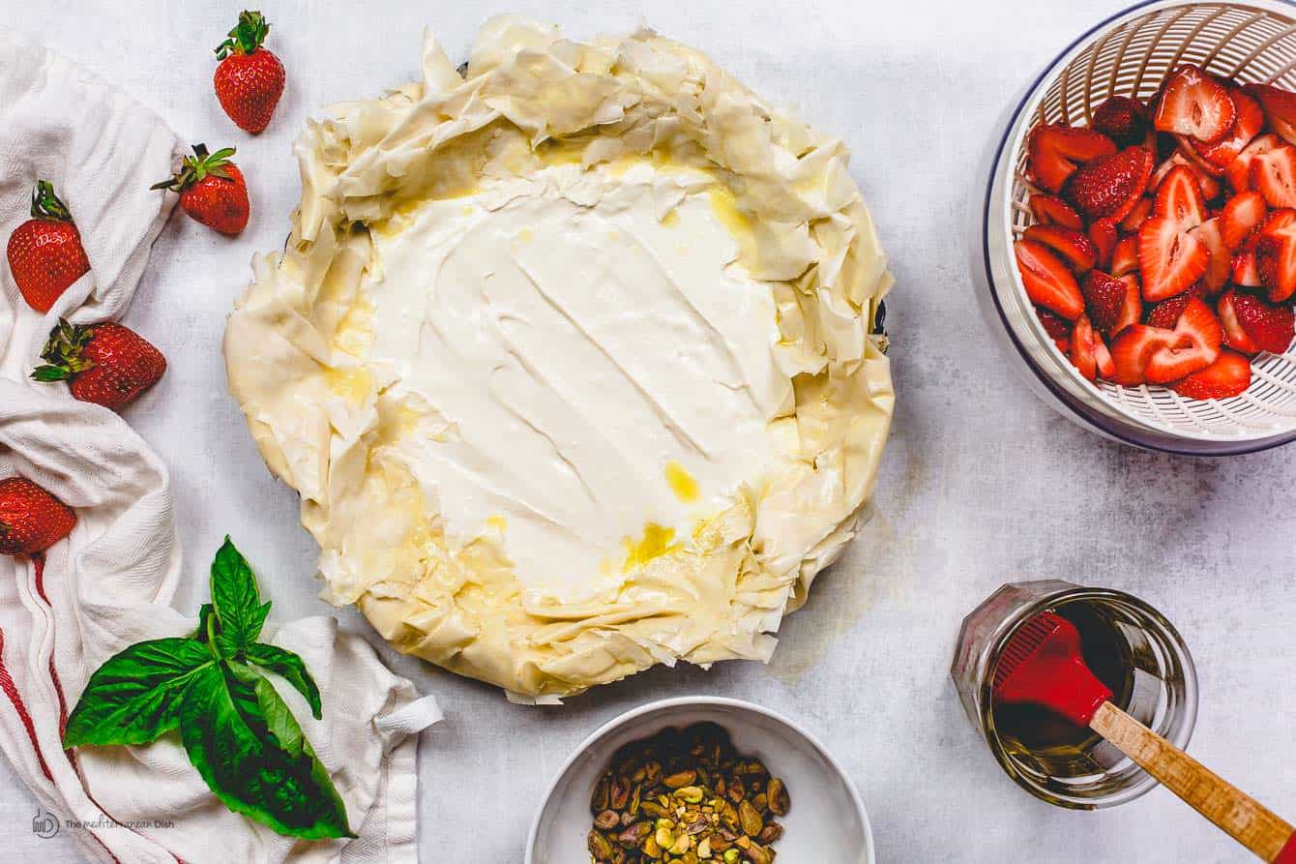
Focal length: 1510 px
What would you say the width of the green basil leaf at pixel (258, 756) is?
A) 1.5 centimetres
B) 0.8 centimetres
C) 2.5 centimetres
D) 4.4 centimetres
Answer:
D
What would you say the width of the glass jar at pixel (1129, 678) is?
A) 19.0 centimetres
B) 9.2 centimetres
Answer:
B
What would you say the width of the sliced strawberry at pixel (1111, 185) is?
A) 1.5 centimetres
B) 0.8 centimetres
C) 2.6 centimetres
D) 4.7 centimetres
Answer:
C
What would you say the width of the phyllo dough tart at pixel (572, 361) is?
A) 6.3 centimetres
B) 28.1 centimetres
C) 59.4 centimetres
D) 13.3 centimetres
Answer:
B
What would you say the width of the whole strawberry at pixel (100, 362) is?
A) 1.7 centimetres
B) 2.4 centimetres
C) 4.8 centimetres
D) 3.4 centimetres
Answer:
D
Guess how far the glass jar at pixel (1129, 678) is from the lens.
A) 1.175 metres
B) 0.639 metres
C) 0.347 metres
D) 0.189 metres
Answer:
B
